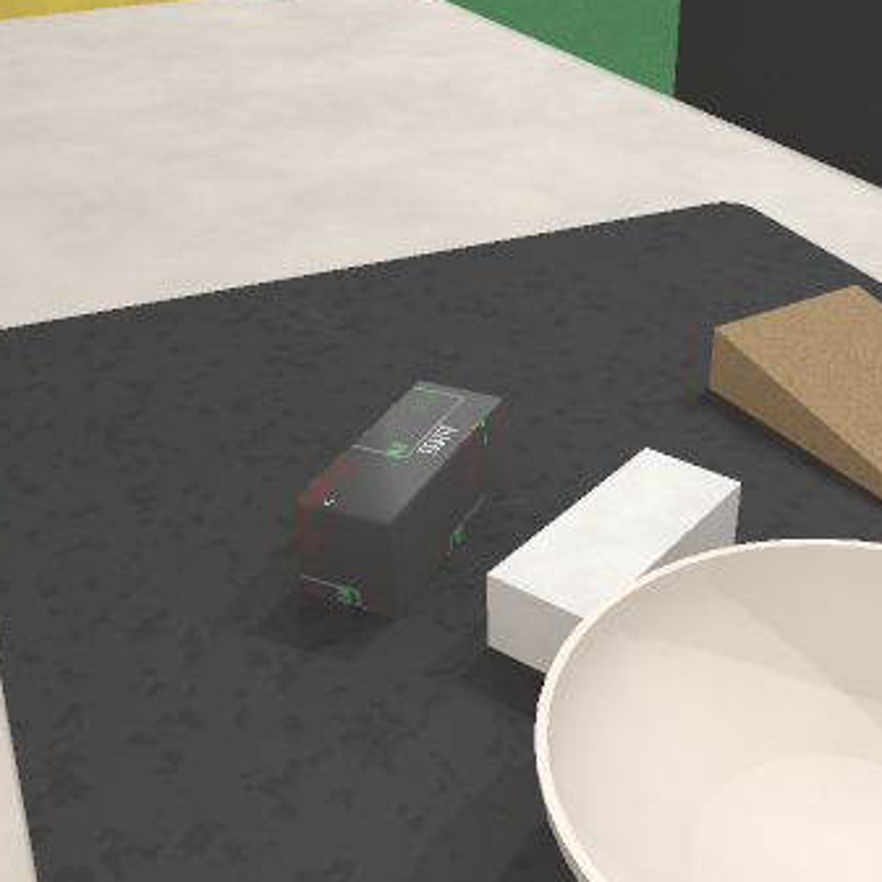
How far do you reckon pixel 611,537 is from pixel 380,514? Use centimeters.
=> 5.1 centimeters
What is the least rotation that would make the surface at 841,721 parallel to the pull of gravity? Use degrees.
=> 55°
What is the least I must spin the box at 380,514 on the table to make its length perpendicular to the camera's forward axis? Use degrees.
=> 63°
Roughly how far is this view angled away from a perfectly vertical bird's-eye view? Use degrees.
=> 59°
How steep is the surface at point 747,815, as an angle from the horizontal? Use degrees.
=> 0°
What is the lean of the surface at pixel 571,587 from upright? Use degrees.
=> 90°
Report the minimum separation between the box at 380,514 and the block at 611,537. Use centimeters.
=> 2.2 centimeters
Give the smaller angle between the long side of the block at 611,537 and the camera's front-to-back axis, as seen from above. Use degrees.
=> 41°
